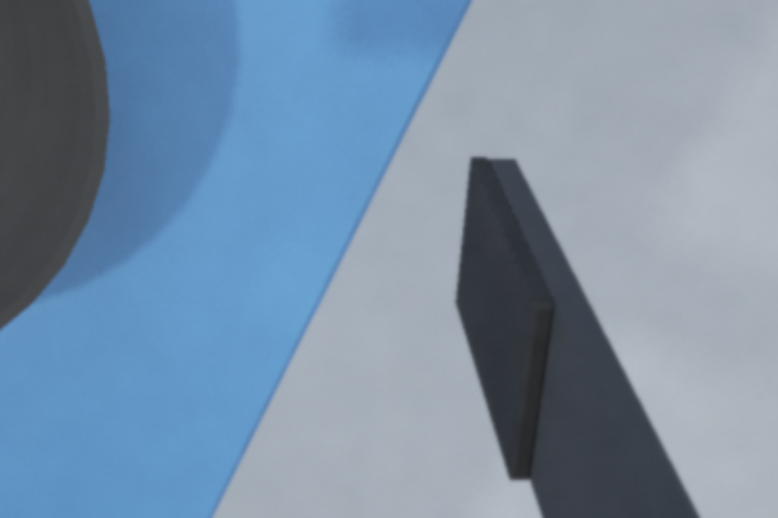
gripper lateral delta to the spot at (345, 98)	4 centimetres right
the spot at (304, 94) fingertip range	13 centimetres
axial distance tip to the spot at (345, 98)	12 centimetres
